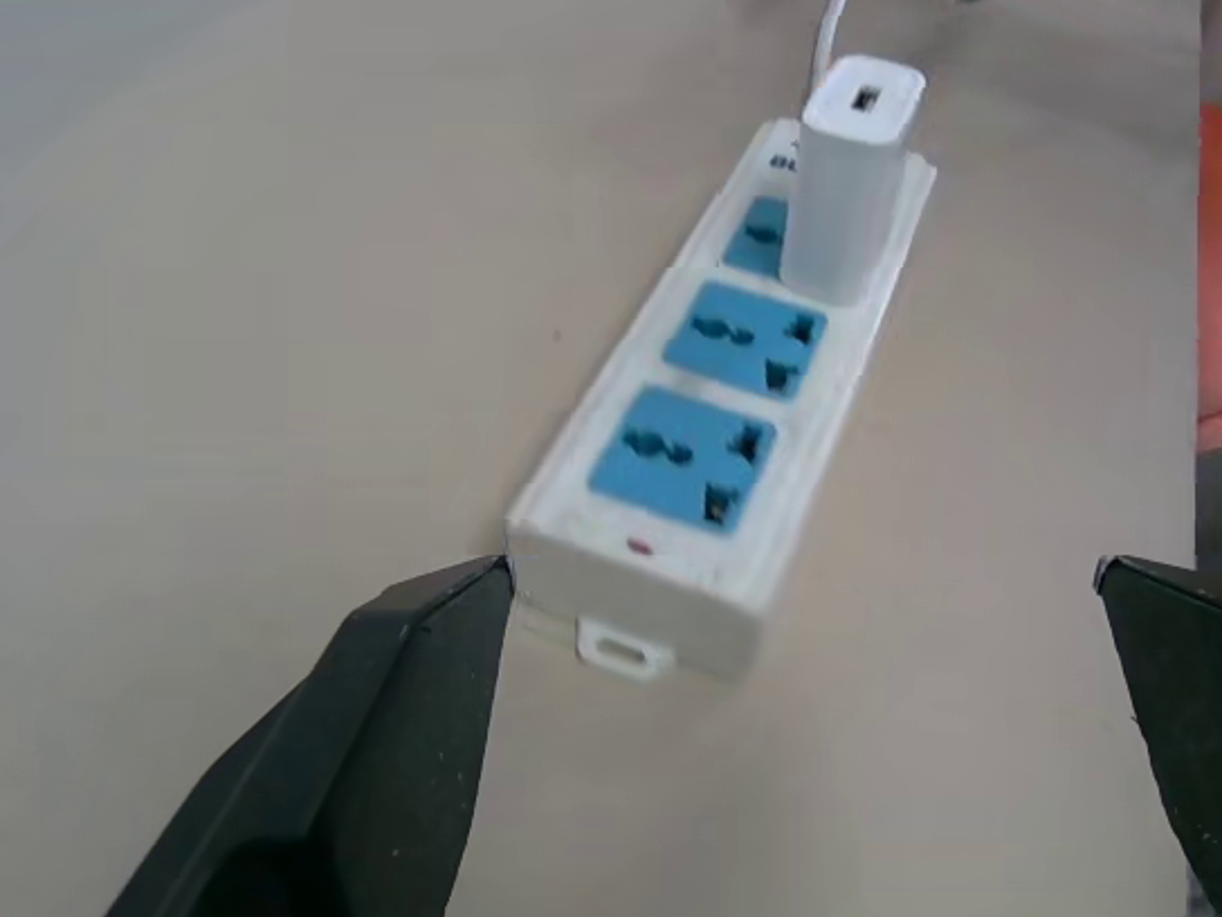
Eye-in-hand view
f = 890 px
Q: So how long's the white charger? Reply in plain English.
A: I'd guess 5.7 cm.
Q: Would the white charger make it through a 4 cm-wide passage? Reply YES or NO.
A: YES
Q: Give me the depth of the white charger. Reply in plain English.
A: Around 19.9 cm.
